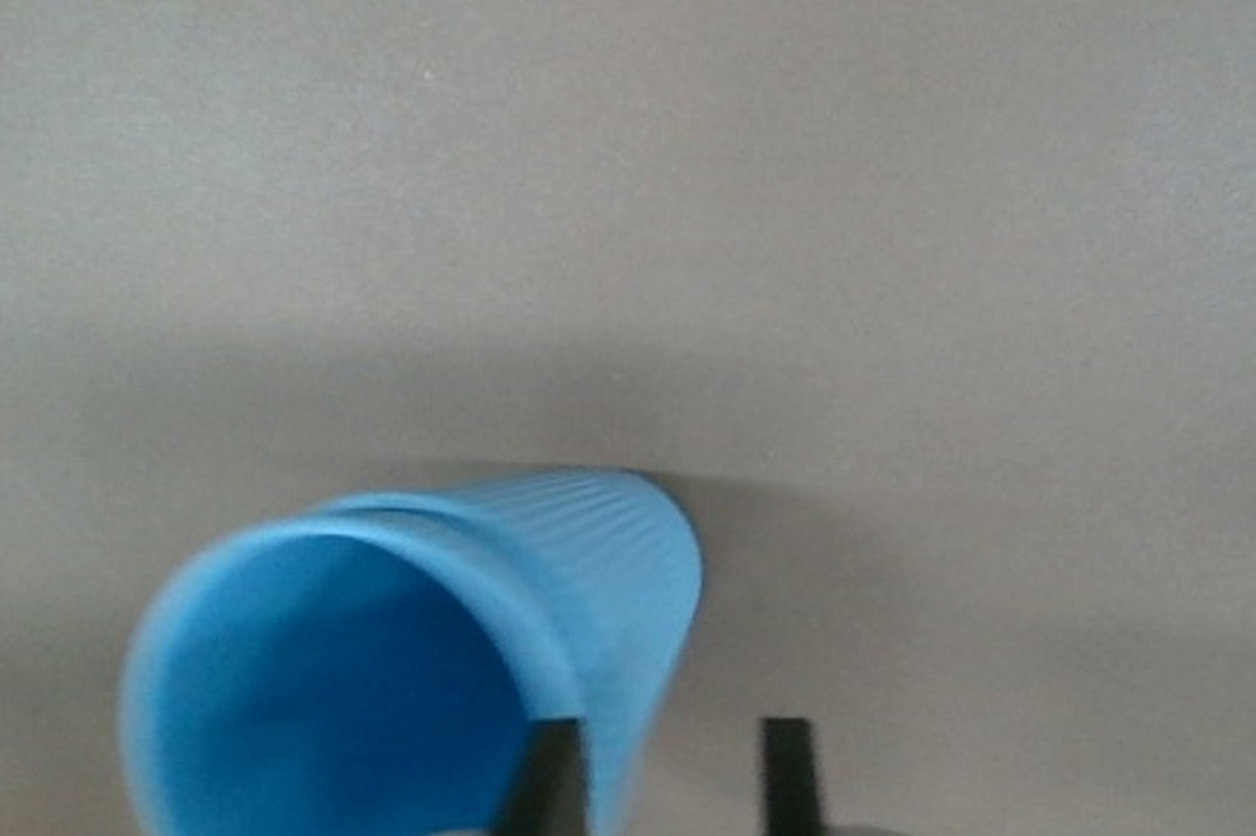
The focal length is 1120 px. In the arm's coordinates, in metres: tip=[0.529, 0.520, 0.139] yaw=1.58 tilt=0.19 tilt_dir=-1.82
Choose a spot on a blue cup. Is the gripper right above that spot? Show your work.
Blue cup: at (343, 673)
Going straight down, the gripper lands at: (795, 560)
Gap right in the image ≈ -0.074 m
Gap up in the image ≈ 0.000 m
Image right, in the arm's axes = (cos(yaw), sin(yaw)) = (cos(1.58), sin(1.58)) = (-0.009, 1.000)
Image up, in the arm's axes = (-sin(yaw), cos(yaw)) = (-1.000, -0.009)
Move = gap right * image right + gap up * image up = -0.074 * (-0.009, 1.000) + 0.000 * (-1.000, -0.009) = (0.001, -0.074) m
New position = tip + move = (0.529, 0.520) + (0.001, -0.074) = (0.530, 0.446) m
Distance to move = sqrt(0.001^2 + (-0.074)^2) = 0.074 m
Lined up (within 0.02 m)? 0.074 >= 0.02, so no
